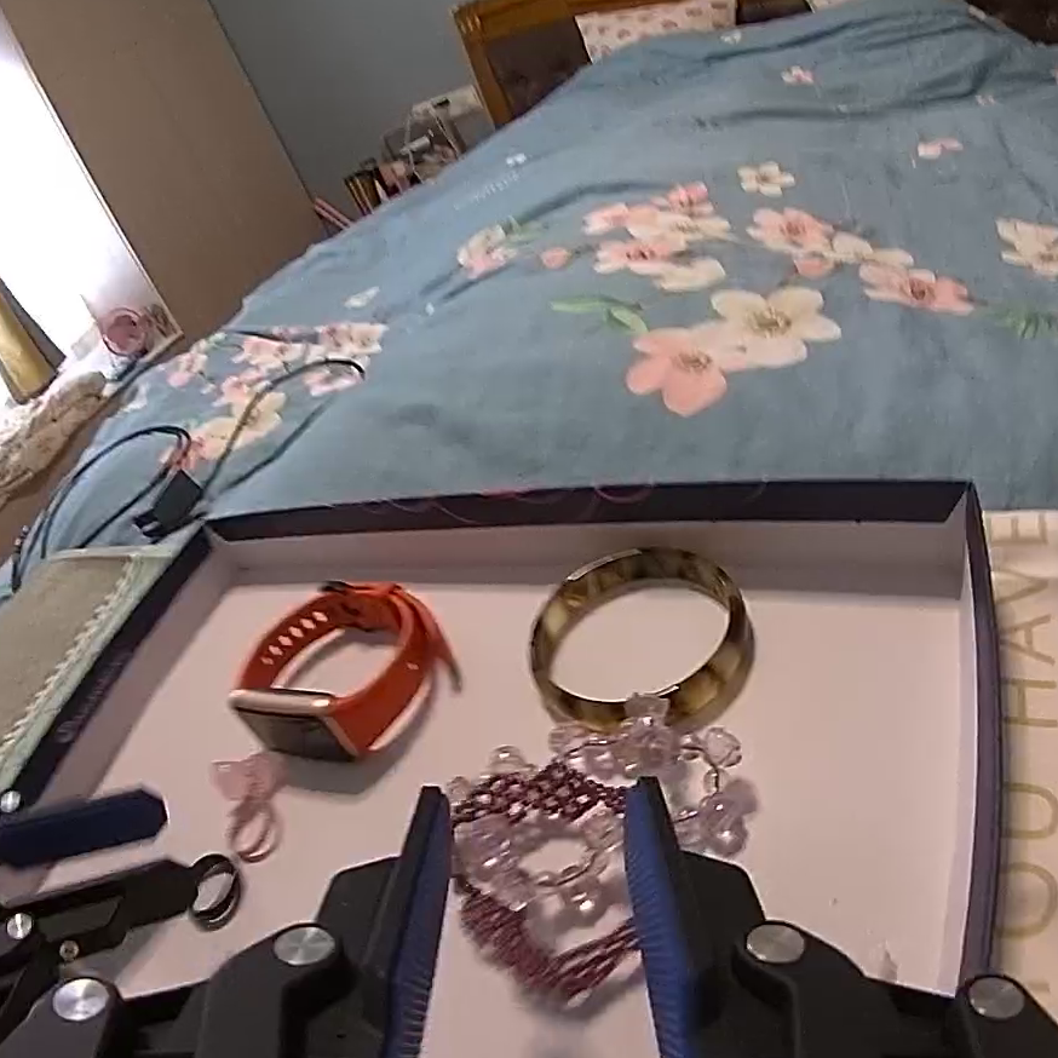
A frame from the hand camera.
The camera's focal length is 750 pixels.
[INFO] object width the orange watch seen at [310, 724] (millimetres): 67
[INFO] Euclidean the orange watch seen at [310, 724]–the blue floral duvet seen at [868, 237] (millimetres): 625
